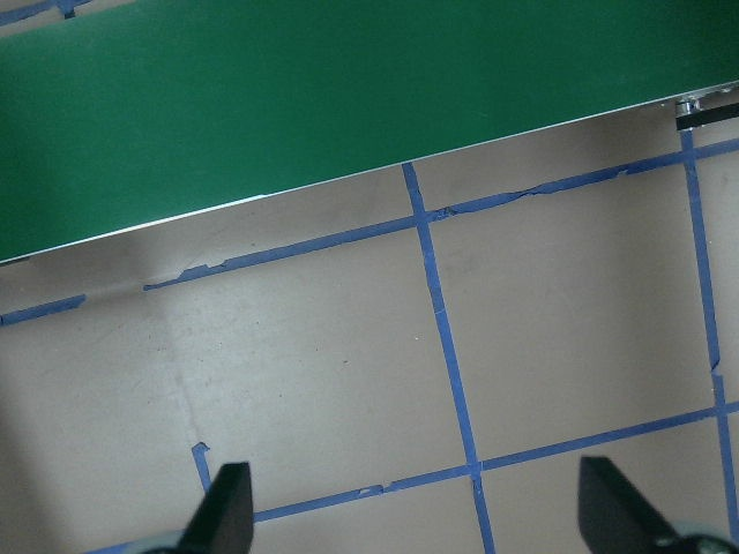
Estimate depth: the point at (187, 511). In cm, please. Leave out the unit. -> 51.2
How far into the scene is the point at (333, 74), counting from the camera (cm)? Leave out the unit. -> 38.2
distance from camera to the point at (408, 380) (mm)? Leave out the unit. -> 494
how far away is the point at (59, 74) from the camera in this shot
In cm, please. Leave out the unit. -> 38.2
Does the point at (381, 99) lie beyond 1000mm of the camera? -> No
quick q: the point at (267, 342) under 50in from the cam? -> Yes
